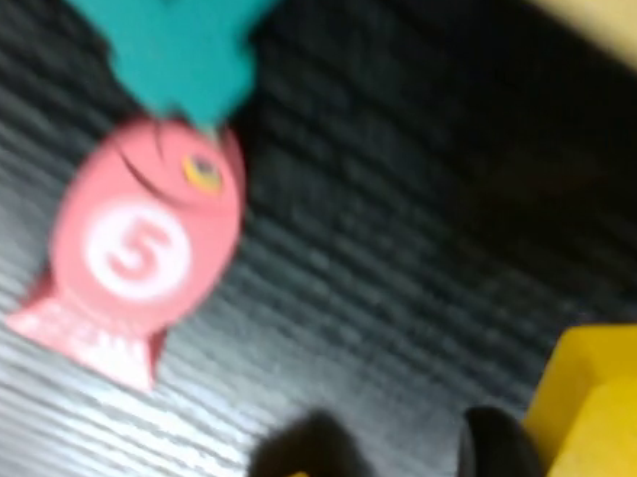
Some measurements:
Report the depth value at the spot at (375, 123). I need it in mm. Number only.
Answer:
129
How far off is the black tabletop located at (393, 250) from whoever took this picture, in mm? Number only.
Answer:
139
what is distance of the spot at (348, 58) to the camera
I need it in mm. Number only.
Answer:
124
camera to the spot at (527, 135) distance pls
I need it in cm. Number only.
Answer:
13.1
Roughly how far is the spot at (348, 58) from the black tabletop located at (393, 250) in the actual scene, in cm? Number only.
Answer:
3.2
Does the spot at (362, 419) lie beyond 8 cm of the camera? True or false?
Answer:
True
